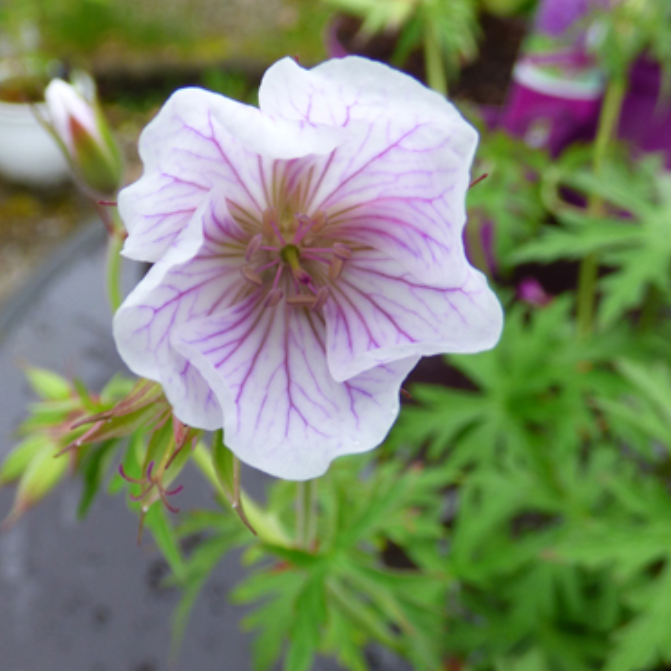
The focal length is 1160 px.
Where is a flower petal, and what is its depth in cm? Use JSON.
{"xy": [288, 389], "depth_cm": 11.2}
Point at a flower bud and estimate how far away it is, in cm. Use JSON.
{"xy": [84, 138], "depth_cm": 14.3}
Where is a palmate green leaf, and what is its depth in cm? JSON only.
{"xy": [346, 576], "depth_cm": 15.4}
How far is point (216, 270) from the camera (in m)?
0.12
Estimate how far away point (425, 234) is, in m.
0.11
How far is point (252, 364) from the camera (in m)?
0.11
